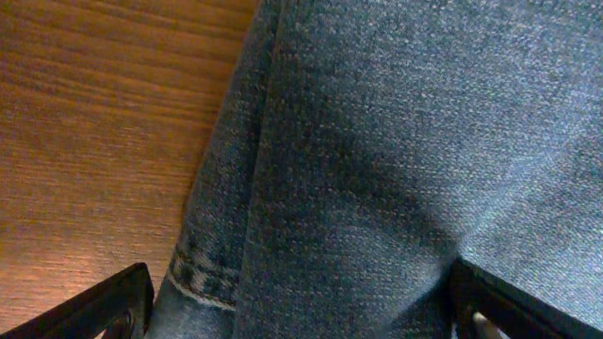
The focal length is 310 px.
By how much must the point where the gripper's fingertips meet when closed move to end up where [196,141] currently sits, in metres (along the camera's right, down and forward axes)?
(-0.039, -0.044, 0.019)

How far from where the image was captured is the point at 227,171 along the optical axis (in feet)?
0.290

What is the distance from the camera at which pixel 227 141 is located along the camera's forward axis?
0.290ft

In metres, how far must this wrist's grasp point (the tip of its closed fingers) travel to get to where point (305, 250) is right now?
0.014

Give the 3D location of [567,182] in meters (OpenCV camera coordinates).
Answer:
(0.084, 0.004, 0.096)

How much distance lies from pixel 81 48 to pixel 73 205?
0.056 metres

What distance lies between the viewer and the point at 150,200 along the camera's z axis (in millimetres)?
114

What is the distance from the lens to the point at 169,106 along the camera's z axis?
0.111 m

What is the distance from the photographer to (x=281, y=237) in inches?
3.43

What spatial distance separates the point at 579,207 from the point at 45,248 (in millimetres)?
183

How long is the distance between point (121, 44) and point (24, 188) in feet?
0.200

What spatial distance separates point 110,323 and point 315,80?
82 millimetres

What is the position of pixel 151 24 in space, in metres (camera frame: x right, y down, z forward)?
(-0.054, -0.052, 0.107)

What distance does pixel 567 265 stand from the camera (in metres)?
0.098

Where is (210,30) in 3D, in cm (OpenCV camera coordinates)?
(-3.3, -5.1, 11.1)

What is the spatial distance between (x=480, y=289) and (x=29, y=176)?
14.8 centimetres

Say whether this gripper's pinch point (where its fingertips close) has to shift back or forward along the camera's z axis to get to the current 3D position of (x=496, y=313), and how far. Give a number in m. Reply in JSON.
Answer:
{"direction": "back", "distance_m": 0.022}

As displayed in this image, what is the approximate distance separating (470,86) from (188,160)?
9.7cm

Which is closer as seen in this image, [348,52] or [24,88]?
[348,52]

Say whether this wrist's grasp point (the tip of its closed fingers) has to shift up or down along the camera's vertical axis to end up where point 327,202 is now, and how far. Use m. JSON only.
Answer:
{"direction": "up", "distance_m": 0.025}

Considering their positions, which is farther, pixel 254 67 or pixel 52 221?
pixel 52 221

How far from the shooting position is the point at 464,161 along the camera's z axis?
88 mm

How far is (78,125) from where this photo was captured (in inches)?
4.22

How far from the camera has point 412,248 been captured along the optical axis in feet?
0.294
